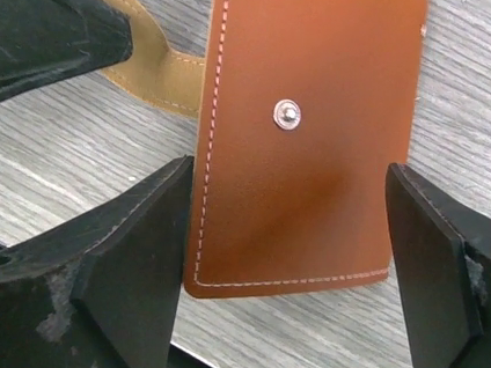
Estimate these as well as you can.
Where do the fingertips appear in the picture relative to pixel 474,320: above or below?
Above

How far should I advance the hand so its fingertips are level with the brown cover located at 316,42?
Approx. 0.030 metres

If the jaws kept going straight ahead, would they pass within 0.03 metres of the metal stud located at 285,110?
Yes

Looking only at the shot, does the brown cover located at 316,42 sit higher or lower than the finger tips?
Higher

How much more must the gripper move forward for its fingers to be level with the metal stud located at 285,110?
Approx. 0.012 metres

